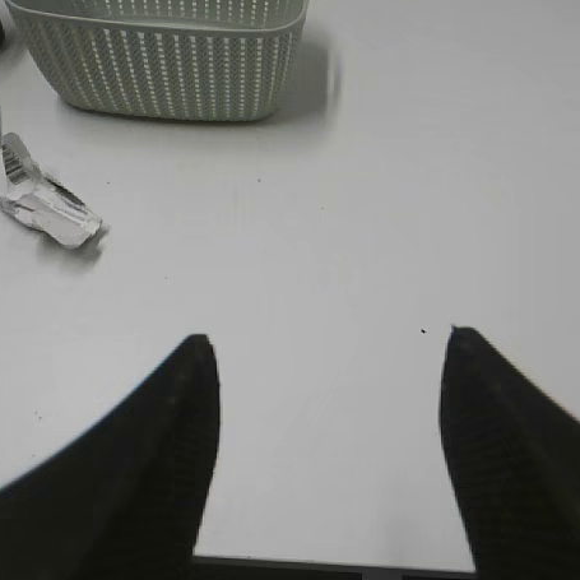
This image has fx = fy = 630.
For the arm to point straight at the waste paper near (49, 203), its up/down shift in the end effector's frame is 69 millimetres down.
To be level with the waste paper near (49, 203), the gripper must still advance 295 millimetres.
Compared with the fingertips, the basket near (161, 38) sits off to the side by 106 millimetres left.
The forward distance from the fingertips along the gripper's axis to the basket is 334 millimetres.
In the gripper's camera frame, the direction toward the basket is up.
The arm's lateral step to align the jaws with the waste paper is 182 millimetres left.
